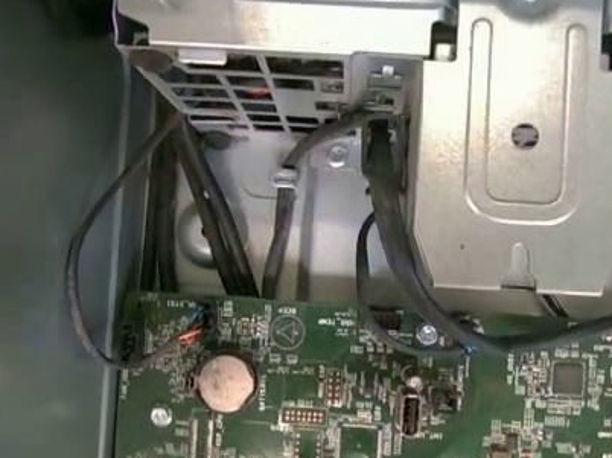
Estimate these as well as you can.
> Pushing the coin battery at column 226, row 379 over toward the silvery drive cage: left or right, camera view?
right
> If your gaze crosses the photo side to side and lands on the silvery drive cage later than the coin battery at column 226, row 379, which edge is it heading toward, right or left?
right
